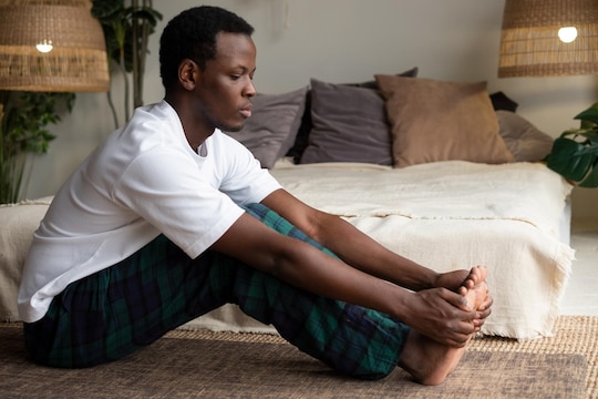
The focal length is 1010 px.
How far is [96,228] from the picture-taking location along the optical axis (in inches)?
94.3

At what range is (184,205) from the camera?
2.18 meters

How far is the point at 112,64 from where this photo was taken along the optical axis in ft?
18.1

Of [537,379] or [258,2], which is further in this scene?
[258,2]

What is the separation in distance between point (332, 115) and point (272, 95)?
34 cm

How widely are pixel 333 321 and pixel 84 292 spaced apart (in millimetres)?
601

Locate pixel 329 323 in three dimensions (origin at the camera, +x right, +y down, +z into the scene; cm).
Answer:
(7, 28, 226)

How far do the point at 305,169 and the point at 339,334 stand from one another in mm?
2210

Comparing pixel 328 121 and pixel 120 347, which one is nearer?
pixel 120 347

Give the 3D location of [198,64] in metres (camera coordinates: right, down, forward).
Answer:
(-0.24, -0.32, 2.37)

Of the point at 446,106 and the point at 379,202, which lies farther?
the point at 446,106

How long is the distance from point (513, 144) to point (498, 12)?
2.64ft

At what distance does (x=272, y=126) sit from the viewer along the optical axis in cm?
465

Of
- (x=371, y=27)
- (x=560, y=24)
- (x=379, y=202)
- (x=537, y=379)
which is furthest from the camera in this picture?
(x=371, y=27)

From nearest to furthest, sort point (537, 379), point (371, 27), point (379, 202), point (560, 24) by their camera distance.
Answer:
1. point (537, 379)
2. point (379, 202)
3. point (560, 24)
4. point (371, 27)

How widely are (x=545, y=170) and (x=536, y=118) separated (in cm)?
83

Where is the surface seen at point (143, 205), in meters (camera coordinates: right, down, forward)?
(-0.34, 0.01, 2.24)

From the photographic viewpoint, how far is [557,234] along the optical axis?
3.09m

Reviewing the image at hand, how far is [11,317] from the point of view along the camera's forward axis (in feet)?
10.3

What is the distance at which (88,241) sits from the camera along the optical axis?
2399 mm

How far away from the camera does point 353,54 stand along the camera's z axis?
17.0ft

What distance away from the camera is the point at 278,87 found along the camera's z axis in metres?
5.28

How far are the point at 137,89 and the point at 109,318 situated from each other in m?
3.11
